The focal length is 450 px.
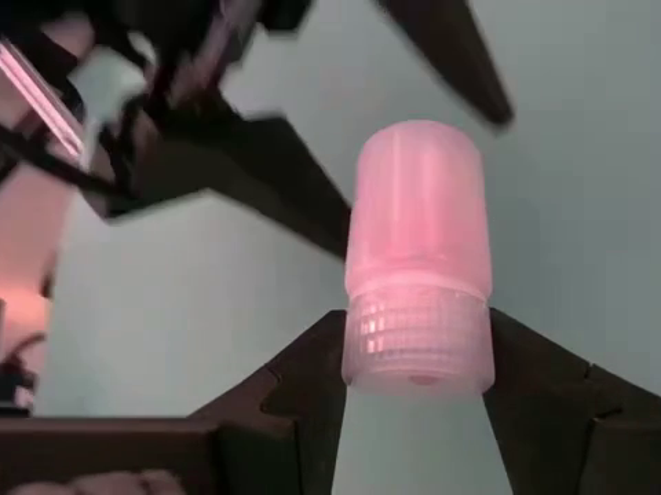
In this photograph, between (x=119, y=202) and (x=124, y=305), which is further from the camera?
(x=124, y=305)

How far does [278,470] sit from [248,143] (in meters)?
0.113

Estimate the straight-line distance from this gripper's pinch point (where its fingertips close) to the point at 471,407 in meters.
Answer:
0.059

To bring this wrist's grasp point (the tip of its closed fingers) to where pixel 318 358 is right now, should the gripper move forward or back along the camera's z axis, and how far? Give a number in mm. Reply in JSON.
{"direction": "back", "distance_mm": 30}

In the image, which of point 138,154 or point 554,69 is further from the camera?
point 554,69

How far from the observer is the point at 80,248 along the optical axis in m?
0.366

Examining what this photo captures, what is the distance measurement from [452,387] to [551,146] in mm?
118

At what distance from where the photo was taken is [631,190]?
14.1 cm

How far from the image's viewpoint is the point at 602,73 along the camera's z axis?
0.532 ft

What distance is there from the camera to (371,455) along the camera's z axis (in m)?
0.160

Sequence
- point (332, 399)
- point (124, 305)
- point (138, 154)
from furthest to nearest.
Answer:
1. point (124, 305)
2. point (138, 154)
3. point (332, 399)

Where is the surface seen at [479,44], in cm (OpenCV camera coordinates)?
(3.4, -4.6, 9.8)

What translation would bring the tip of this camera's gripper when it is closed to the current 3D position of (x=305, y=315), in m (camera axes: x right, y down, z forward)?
(-0.030, 0.012, 0.097)

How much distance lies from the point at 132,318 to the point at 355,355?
9.28 inches

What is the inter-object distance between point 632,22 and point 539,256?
0.101 meters

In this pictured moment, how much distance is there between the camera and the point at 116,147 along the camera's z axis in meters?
0.155

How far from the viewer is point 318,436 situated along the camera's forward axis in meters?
0.073

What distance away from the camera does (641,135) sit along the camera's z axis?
14.5 cm

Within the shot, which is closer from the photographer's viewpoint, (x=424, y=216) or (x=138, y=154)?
(x=424, y=216)

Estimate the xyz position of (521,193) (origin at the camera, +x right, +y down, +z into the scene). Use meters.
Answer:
(0.073, -0.021, 0.164)

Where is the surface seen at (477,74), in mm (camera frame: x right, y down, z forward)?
(33, -39, 98)

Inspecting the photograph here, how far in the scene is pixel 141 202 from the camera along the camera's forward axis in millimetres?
168

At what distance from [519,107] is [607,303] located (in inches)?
3.49

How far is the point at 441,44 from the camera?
0.099m

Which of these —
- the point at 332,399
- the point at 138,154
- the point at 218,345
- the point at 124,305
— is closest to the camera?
the point at 332,399

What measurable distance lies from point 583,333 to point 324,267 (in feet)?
0.369

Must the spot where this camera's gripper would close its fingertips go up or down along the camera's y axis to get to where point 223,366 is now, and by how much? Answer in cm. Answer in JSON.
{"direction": "down", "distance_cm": 3.9}
